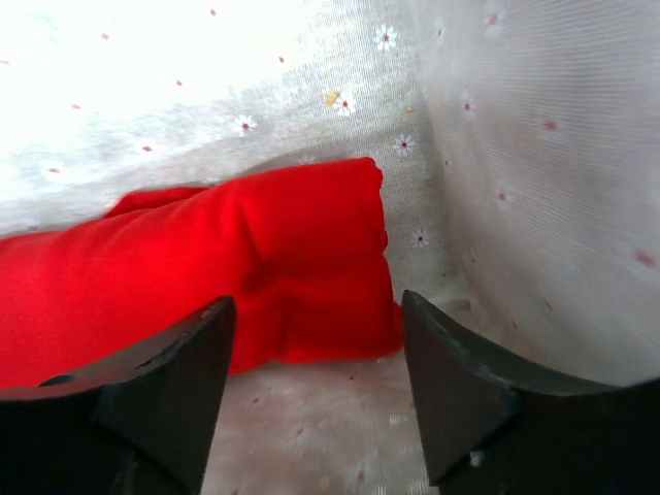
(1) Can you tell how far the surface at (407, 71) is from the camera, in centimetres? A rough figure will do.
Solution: roughly 19 centimetres
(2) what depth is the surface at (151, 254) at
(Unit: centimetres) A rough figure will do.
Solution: roughly 16 centimetres
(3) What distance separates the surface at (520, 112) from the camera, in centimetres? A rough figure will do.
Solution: roughly 11 centimetres
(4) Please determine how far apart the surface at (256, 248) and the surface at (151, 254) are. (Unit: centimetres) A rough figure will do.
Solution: roughly 4 centimetres
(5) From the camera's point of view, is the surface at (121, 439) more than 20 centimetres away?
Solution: no
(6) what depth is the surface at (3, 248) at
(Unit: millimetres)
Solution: roughly 173 millimetres
